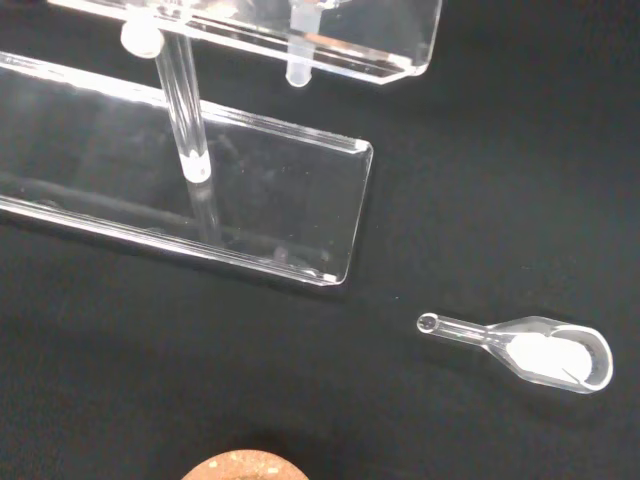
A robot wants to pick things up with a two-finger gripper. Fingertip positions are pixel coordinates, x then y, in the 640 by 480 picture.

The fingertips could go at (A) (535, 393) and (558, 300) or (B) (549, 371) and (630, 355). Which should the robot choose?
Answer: A

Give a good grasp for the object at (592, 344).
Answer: [[536, 387], [560, 307]]

